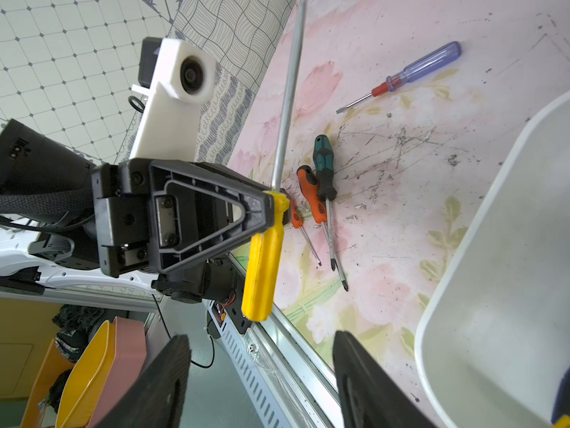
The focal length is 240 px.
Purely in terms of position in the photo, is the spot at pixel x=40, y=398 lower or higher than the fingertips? Lower
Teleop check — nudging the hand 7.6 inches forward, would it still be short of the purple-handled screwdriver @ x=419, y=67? Yes
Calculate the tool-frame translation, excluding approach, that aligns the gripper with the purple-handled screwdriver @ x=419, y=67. Right by 8.2 inches; up by 4.1 inches
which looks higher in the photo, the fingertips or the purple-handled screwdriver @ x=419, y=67 The purple-handled screwdriver @ x=419, y=67
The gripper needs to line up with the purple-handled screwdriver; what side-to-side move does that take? Right by 8.2 inches
